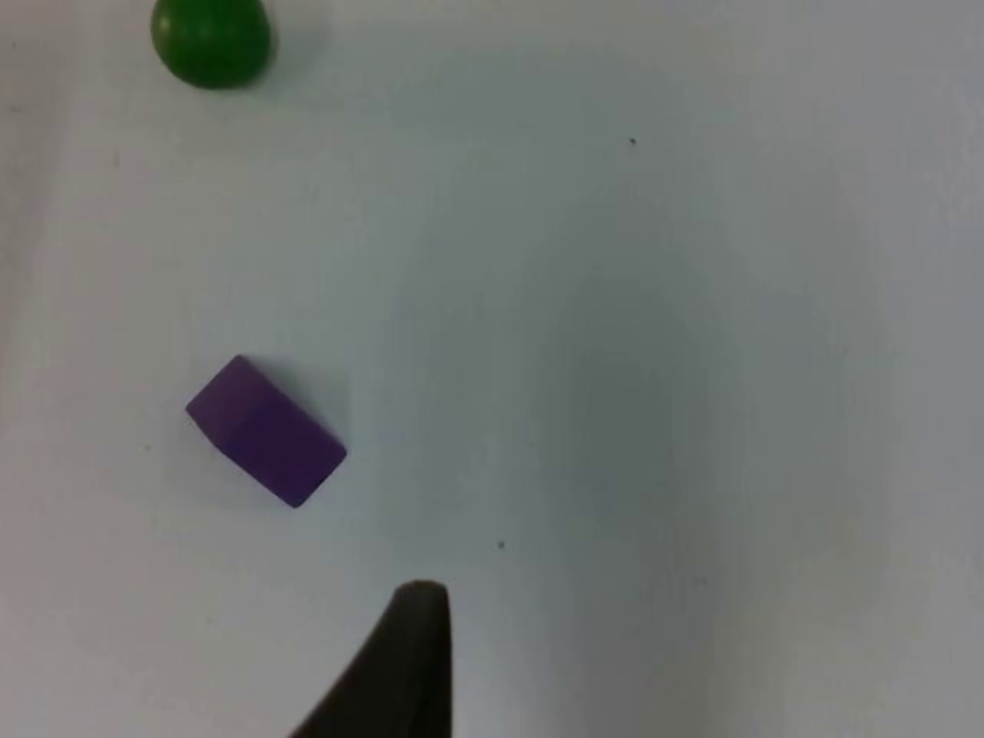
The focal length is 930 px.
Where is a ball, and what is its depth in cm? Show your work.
Position in the image: (209, 37)
Edge pixels: (152, 45), (272, 45)
Apparent span = 272 - 152 = 120 px
Physical span: about 4.7 cm
Depth = focal length * physical span / apparent span = 930 * 4.7 / 120 = 36.4 cm
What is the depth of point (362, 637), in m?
0.34
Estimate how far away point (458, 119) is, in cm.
39.1
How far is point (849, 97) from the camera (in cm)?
38.9
